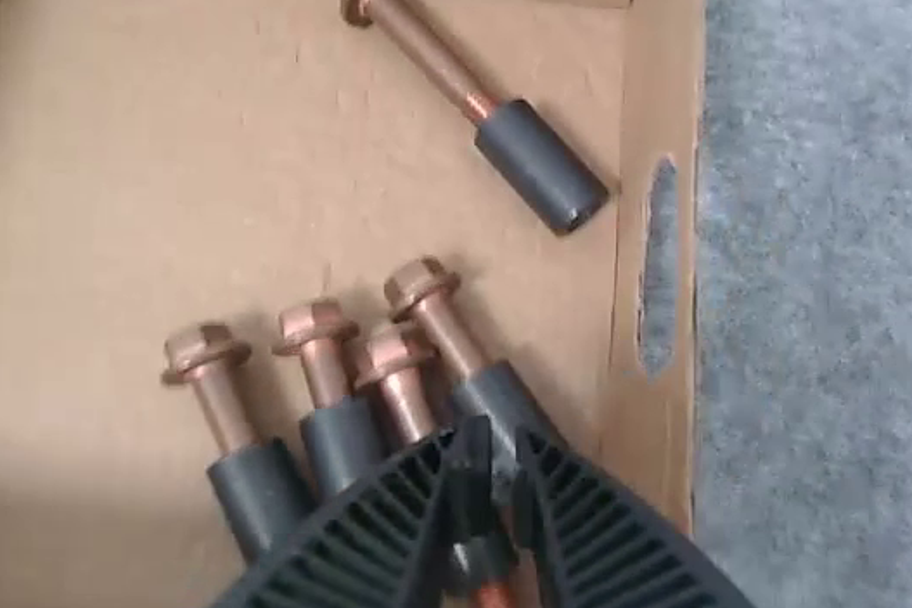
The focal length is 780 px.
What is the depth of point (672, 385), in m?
0.145
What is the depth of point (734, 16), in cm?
22.8
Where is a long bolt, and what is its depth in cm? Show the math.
Position in the image: (203, 354)
Endpoints: (202, 325), (213, 435)
Span in the image = sqrt((213 - 202)^2 + (435 - 325)^2) = 111 px
Physical span: about 2.5 cm
Distance = focal length * physical span / span in the image = 780 * 2.5 / 111 = 17.6 cm
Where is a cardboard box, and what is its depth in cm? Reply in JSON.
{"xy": [208, 148], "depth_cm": 20.1}
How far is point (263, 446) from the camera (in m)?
0.171
